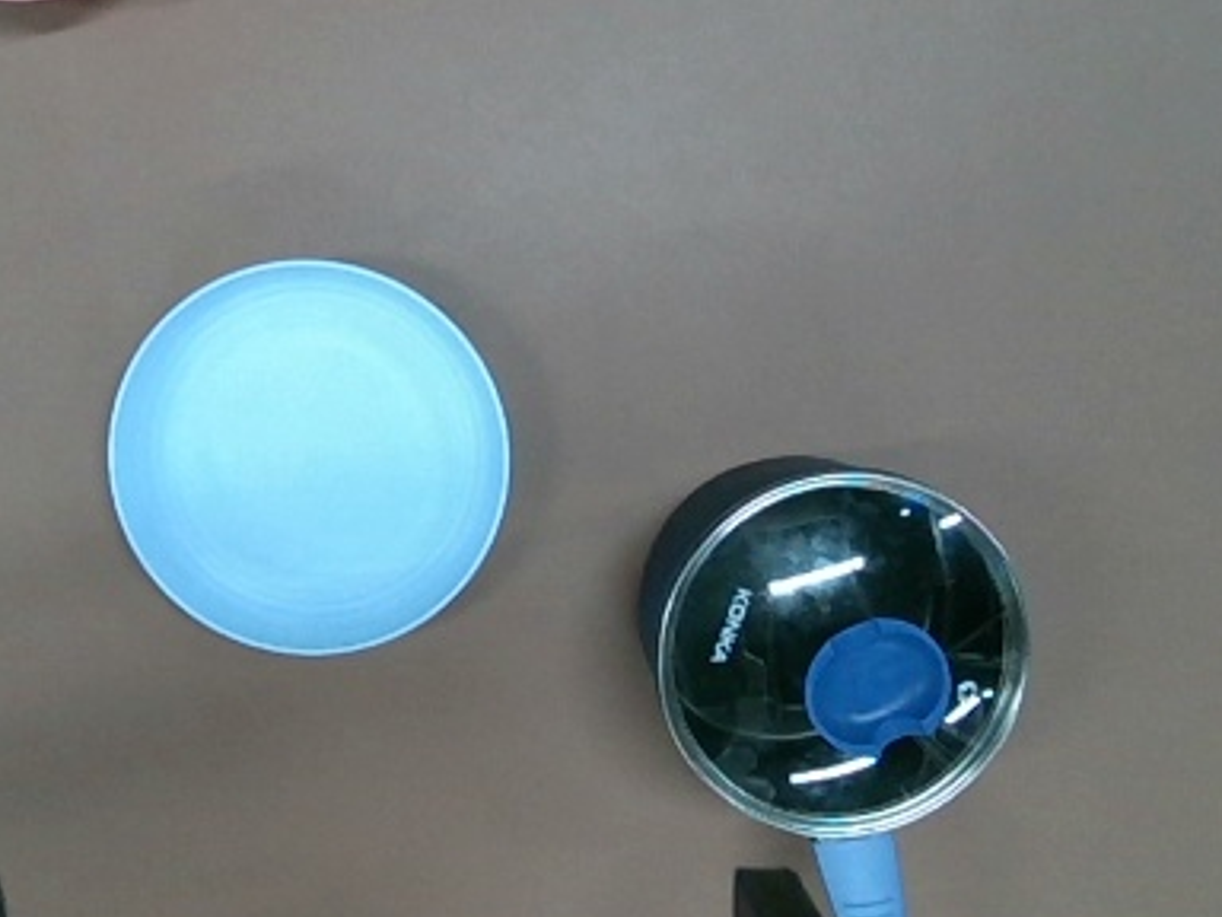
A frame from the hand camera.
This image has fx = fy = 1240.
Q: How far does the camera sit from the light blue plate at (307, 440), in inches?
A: approximately 24.5 in
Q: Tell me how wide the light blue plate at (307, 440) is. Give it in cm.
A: approximately 19.7 cm
